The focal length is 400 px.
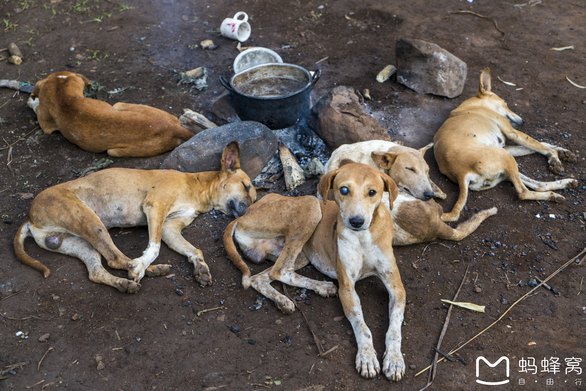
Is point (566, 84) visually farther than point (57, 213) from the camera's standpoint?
Yes

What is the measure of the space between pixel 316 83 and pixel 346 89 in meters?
1.52

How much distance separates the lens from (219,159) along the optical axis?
5309mm

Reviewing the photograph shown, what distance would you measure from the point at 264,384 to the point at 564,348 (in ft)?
8.23

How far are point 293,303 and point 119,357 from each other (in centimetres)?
155

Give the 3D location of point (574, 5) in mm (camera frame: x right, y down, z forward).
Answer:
(6526, -4417, 9203)

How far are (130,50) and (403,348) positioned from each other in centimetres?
759

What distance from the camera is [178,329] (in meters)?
3.57

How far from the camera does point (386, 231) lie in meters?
3.66

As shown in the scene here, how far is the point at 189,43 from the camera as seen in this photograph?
820 cm

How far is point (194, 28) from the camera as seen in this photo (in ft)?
28.2

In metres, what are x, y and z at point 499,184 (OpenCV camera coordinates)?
(2.72, -0.15, 5.23)

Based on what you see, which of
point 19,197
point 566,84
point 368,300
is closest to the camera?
point 368,300

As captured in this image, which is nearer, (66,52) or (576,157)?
(576,157)

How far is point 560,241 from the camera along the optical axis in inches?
174

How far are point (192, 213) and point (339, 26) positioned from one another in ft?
19.4

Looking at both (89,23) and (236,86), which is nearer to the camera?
(236,86)

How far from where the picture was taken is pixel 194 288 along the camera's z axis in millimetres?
4027

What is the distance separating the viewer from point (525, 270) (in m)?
4.11

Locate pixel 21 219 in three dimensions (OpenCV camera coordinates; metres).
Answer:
(-3.32, 0.29, 4.84)

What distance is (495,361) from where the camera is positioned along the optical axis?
3.26m

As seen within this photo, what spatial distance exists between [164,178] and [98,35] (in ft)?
18.1

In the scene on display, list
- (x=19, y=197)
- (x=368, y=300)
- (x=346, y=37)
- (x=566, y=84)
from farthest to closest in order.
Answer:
(x=346, y=37) > (x=566, y=84) > (x=19, y=197) > (x=368, y=300)
